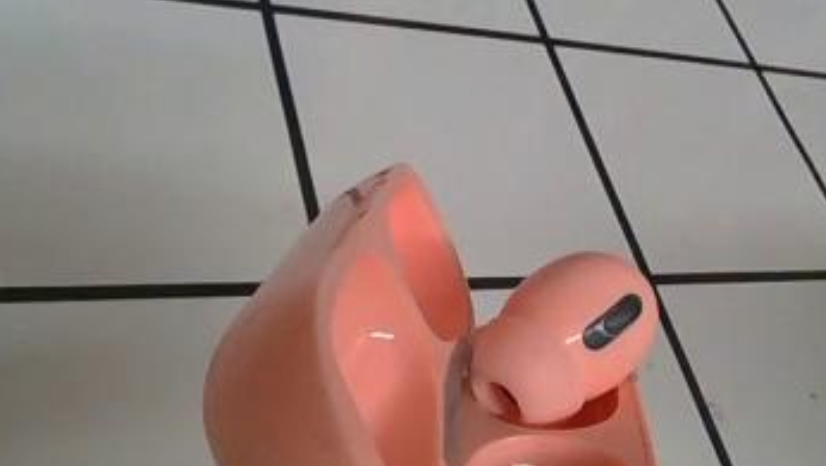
[request] Tap the lid on its side farthest from the coral-pink earbud at 574,328. Does it scoot left or right as the camera sees it?
[reply] right
[request] With x set to the coral-pink earbud at 574,328's center column, would img[:, :x] contain the lid's center?
[reply] yes
[request] Using a heat-style depth colormap where near is light and far is dark, would the coral-pink earbud at 574,328 or the lid be the darker patch? Answer the coral-pink earbud at 574,328 or the lid.
[reply] the coral-pink earbud
